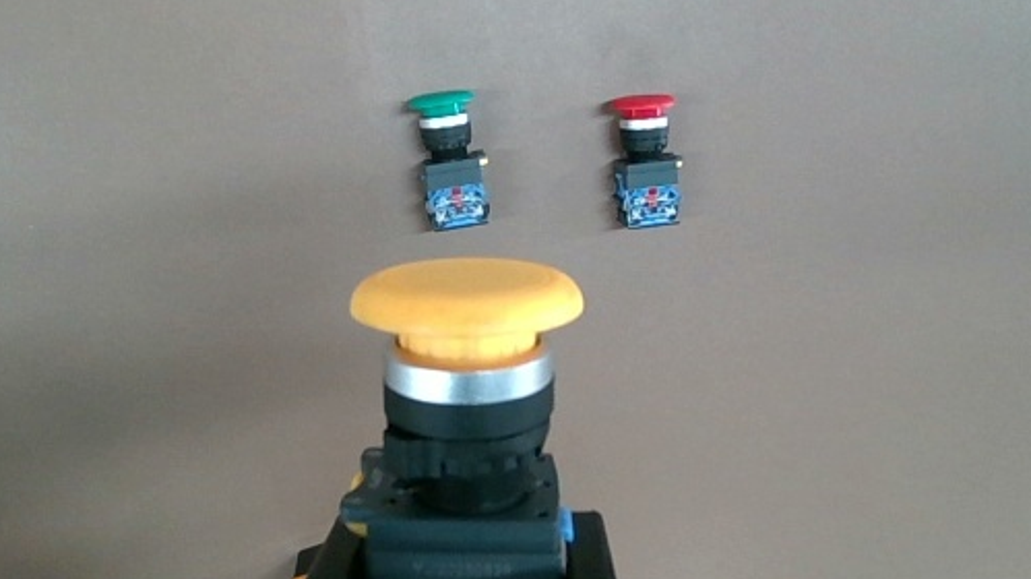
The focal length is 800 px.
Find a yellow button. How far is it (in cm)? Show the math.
Location: (463, 315)
Opposite edges: (352, 313), (579, 313)
Size in the image = 579 - 352 = 227 px
True size: about 4.1 cm
Depth = focal length * true size / size in the image = 800 * 4.1 / 227 = 14.4 cm
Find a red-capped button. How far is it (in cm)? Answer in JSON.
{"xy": [643, 104], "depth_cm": 47.2}
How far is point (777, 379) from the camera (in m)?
0.550
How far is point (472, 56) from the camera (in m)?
0.475
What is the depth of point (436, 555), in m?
0.134
